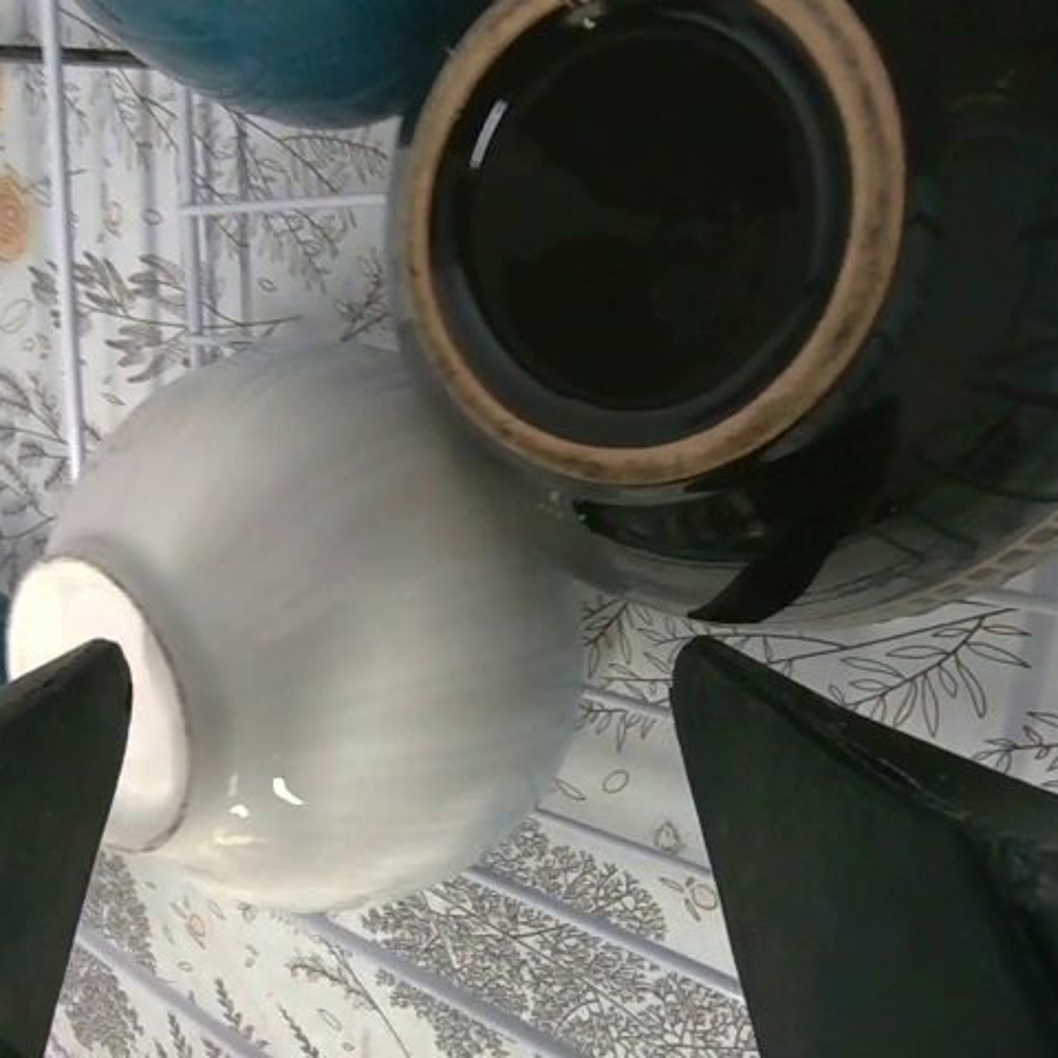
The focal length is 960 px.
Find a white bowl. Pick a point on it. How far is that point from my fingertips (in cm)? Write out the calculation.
Where the fingertips would meet: at (400, 657), depth ~ 14.9 cm
White bowl: at (289, 549), depth ~ 15.0 cm
Ahead = object depth - fingertip depth = 15.0 - 14.9 = 0.1 cm
Right of the fingertips ~ -1.7 cm
Down from the fingertips ~ -1.7 cm
Straight-line distance = sqrt(ahead**2 + right**2 + down**2) = sqrt(0.1**2 + (-1.7)**2 + (-1.7)**2) = 2.4 cm
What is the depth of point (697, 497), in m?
0.099
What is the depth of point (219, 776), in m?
0.150
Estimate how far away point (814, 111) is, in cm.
8.2
